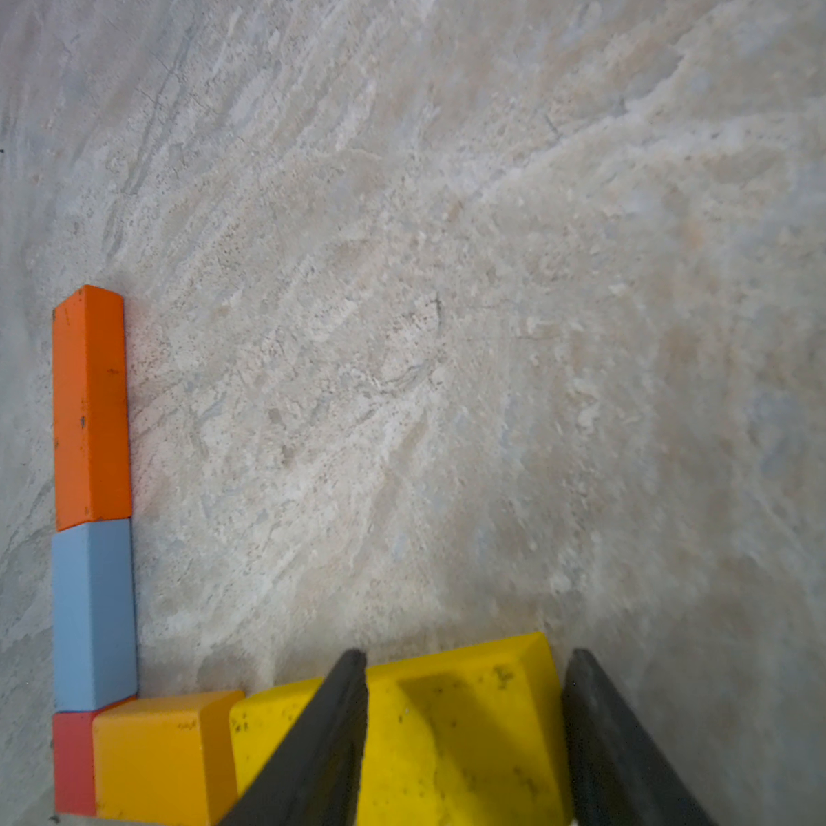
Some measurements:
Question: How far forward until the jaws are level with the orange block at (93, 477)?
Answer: Roughly 3.1in.

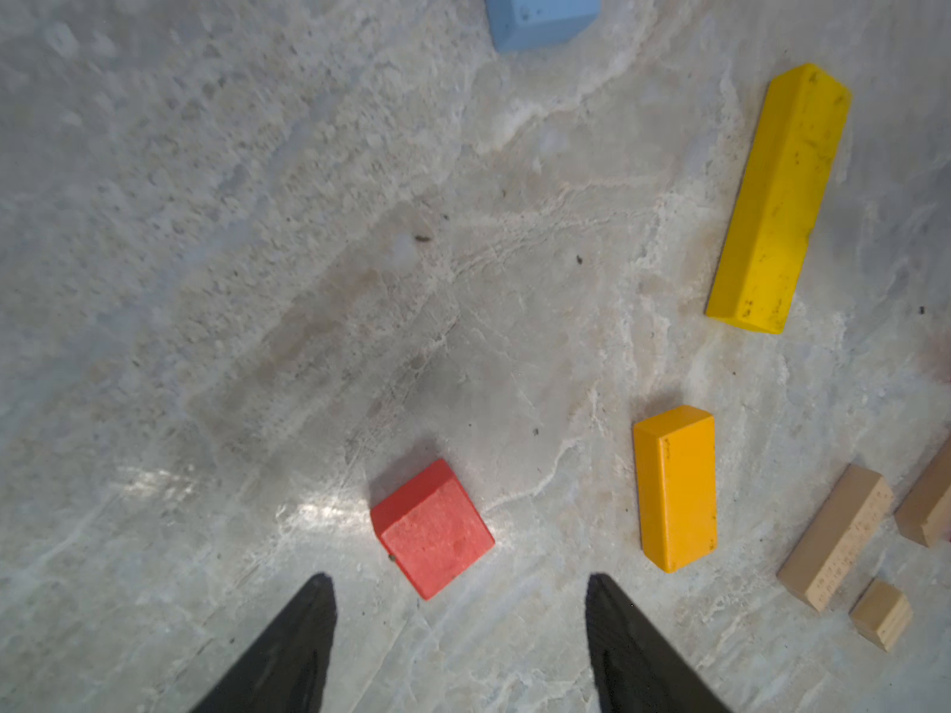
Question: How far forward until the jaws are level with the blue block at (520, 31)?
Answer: Roughly 2.9in.

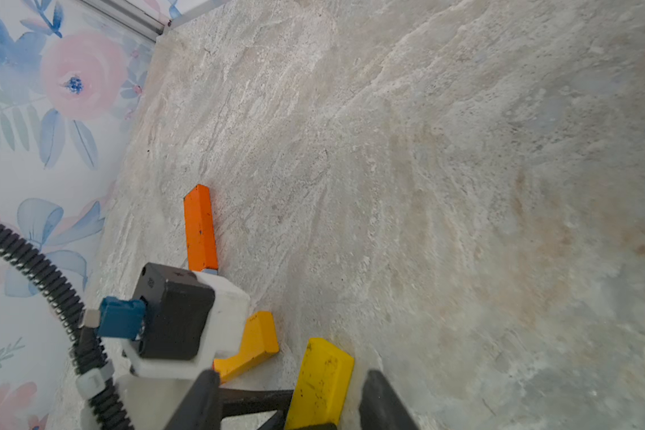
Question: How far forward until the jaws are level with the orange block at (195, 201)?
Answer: Roughly 10.9in.

